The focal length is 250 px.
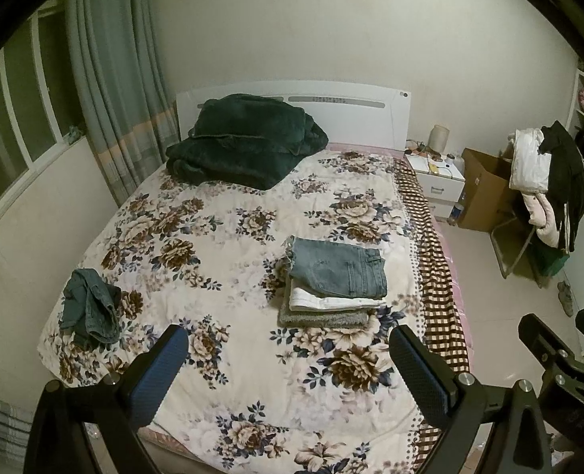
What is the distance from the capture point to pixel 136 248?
1019mm

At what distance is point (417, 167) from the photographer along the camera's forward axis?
1.63 meters

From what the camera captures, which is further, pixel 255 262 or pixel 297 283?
pixel 255 262

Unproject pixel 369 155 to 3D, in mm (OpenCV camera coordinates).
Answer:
(565, -602, 1666)

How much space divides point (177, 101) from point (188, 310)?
6.099 feet

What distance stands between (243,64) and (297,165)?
0.98m

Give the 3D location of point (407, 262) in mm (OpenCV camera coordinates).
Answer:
(477, 101, 933)

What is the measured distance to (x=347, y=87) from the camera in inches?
61.38

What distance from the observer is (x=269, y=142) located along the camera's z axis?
1.40m

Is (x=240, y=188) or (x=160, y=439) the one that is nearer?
(x=160, y=439)

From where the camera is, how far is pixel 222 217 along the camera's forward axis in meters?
1.17

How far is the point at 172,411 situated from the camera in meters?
0.55

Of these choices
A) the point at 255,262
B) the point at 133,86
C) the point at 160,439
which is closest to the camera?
the point at 160,439

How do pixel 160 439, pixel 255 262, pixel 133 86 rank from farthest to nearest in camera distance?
pixel 133 86 → pixel 255 262 → pixel 160 439

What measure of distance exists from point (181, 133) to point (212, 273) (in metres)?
1.66

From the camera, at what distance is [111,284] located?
867 mm

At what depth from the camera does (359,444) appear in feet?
1.63

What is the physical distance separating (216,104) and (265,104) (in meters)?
0.33

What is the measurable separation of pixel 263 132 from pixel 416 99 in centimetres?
125.4

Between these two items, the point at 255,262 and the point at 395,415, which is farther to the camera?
the point at 255,262

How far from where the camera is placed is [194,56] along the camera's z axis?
4.864 feet

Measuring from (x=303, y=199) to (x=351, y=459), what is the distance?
1.16m

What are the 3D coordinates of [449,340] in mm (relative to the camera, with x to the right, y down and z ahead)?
(555, 351, 673)
